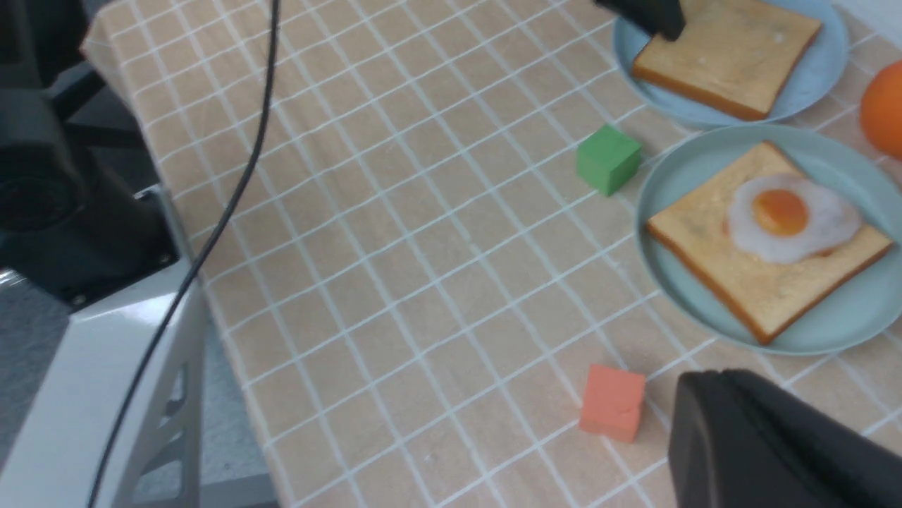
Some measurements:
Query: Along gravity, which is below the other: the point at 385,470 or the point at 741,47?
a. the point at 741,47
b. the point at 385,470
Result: b
